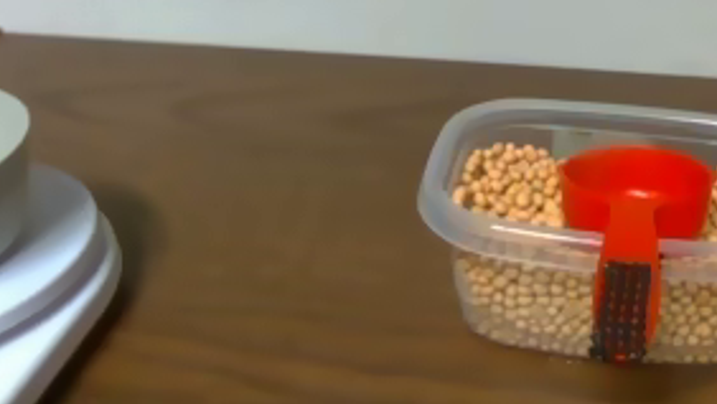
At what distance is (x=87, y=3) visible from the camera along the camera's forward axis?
2.155 feet

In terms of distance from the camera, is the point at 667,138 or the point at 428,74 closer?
the point at 667,138

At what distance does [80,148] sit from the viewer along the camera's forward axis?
1.722 feet

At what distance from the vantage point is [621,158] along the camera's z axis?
0.350m

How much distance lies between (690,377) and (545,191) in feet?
0.329

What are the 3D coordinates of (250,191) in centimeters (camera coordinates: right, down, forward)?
(-5.6, -0.6, 47.2)

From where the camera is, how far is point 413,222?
43.7 cm

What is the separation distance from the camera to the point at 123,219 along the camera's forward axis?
45.4cm

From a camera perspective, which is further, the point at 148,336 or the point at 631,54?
the point at 631,54

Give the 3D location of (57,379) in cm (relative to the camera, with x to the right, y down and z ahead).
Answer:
(-11.7, 7.1, 35.8)

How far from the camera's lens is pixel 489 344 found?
35.3 centimetres

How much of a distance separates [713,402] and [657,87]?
30.3 cm

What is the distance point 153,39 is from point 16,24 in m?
0.106

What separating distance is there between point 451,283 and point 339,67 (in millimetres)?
264

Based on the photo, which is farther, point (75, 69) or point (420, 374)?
point (75, 69)

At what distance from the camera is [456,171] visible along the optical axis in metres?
0.354

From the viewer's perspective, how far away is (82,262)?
36.8 centimetres

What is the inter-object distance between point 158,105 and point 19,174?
21.9 cm

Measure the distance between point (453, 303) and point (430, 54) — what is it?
28.2 centimetres

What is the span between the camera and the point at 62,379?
0.358 m

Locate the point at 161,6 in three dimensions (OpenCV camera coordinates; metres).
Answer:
(-0.140, -0.144, 0.644)

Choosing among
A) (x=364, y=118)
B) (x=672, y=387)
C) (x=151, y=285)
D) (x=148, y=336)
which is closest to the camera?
(x=672, y=387)

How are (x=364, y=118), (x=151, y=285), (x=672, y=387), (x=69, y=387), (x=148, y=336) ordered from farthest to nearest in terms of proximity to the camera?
1. (x=364, y=118)
2. (x=151, y=285)
3. (x=148, y=336)
4. (x=69, y=387)
5. (x=672, y=387)
